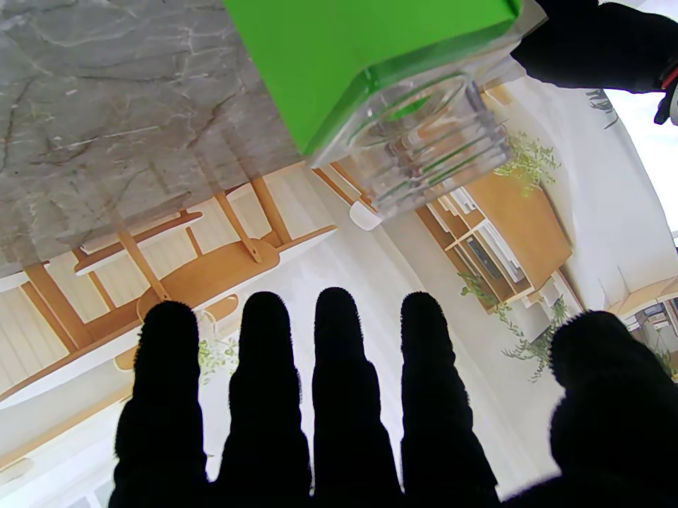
Compute the depth of the surface at (504, 94) in camera coordinates.
(A) 436 millimeters
(B) 248 millimeters
(C) 141 millimeters
(D) 769 millimeters
D
Compute the depth of the surface at (635, 261) in camera coordinates.
(A) 1492 millimeters
(B) 2119 millimeters
(C) 1051 millimeters
(D) 740 millimeters
D
Compute the depth of the surface at (179, 255) in camera coordinates.
(A) 316 millimeters
(B) 200 millimeters
(C) 127 millimeters
(D) 499 millimeters
D
Compute the depth of the surface at (654, 318) in camera coordinates.
(A) 498 millimeters
(B) 806 millimeters
(C) 308 millimeters
(D) 190 millimeters
B
Compute the depth of the surface at (519, 326) in camera coordinates.
(A) 980 millimeters
(B) 570 millimeters
B
Compute the depth of the surface at (238, 306) in camera coordinates.
(A) 60 millimeters
(B) 241 millimeters
(C) 120 millimeters
(D) 483 millimeters
D
